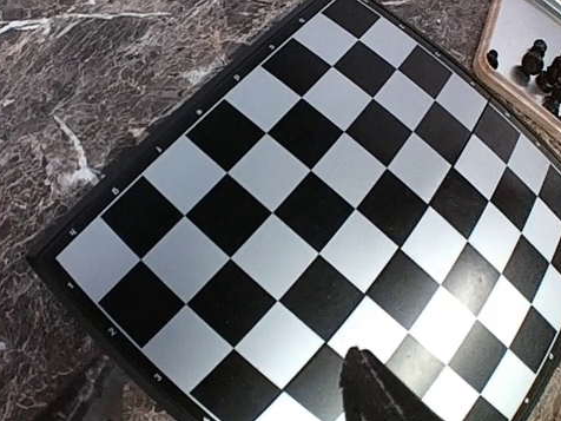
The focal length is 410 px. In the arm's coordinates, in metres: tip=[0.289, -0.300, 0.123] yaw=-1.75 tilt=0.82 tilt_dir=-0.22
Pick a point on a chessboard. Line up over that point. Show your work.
Chessboard: at (342, 197)
Spot straight below the gripper: (225, 351)
Error right in the image ≈ 0.064 m
Error up in the image ≈ 0.076 m
Image right, in the arm's axes = (cos(yaw), sin(yaw)) = (cos(-1.75), sin(-1.75)) = (-0.178, -0.984)
Image up, in the arm's axes = (-sin(yaw), cos(yaw)) = (0.984, -0.178)
Move = error right · image right + error up · image up = 0.064 · (-0.178, -0.984) + 0.076 · (0.984, -0.178) = (0.063, -0.077) m
Target = tip + move = (0.289, -0.300) + (0.063, -0.077) = (0.352, -0.377) m
Length of the move = √(0.063² + (-0.077)²) = 0.099 m
Lined up before moving (within 0.02 m)? 0.099 ≥ 0.02, so no
